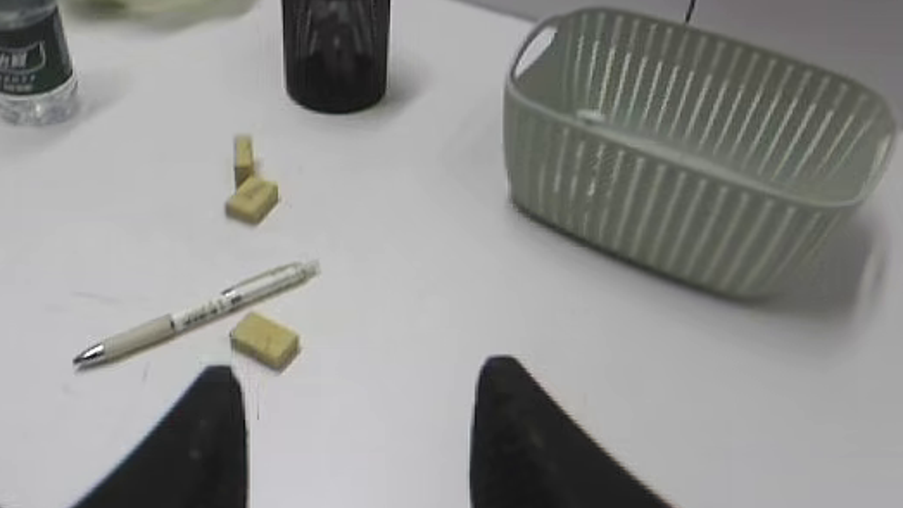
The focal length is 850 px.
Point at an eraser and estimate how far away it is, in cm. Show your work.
Location: (261, 339)
Edges: (237, 327), (295, 356)
Size in the image = √((295 − 237)² + (356 − 327)²) = 65 px
Actual size ≈ 3.5 cm
Distance = focal length × actual size ÷ size in the image = 850 × 3.5 ÷ 65 = 45.8 cm
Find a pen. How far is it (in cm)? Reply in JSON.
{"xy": [199, 315], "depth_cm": 46.5}
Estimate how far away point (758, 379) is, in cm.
45.3
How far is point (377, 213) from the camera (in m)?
0.543
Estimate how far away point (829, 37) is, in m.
0.623
